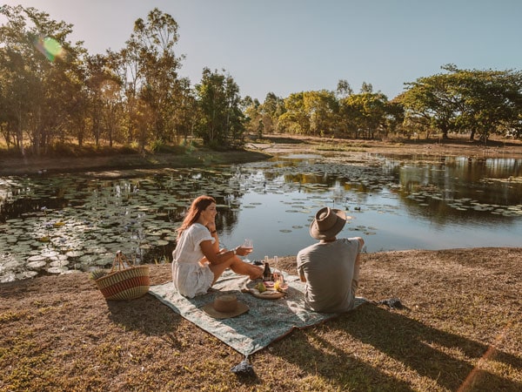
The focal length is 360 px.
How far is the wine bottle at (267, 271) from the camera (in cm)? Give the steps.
Endpoints: (266, 261), (267, 281)
Real span ≈ 29.8 cm
Apparent span = √((267 − 266)² + (281 − 261)²) = 20 px
Distance = focal length × real span / apparent span = 360 × 29.8 / 20 = 536.4 cm
